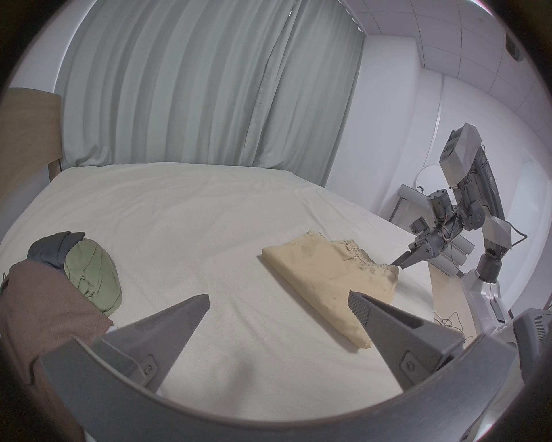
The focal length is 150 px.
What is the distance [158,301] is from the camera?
169 mm

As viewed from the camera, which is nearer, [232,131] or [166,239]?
[166,239]

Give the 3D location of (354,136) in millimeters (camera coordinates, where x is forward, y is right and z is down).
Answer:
(1763, 1094, -1182)

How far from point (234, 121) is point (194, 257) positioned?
3.881 feet

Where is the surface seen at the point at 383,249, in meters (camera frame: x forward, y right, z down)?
(0.503, 0.421, 0.107)

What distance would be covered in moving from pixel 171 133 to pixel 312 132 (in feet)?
4.665

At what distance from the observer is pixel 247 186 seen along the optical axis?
29.34 inches

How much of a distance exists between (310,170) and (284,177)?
0.797 m

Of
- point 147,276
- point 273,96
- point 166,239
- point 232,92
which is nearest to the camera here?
point 147,276

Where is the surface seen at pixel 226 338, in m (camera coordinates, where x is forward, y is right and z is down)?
(0.163, -0.066, 0.156)

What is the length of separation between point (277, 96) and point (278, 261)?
1.433 metres

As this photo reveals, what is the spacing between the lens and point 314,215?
60.1 cm

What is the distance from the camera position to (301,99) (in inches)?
47.69

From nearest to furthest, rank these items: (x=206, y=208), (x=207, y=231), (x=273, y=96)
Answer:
(x=207, y=231) < (x=206, y=208) < (x=273, y=96)

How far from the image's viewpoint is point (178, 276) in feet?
0.716

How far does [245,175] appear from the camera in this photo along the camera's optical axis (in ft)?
3.135

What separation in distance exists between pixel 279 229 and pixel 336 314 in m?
0.285

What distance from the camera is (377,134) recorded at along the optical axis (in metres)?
1.626

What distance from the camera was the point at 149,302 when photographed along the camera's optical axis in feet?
0.531

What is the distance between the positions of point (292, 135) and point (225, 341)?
5.359ft

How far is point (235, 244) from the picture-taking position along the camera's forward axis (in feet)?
1.088

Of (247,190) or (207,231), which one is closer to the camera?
(207,231)

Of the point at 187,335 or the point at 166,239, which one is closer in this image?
the point at 187,335
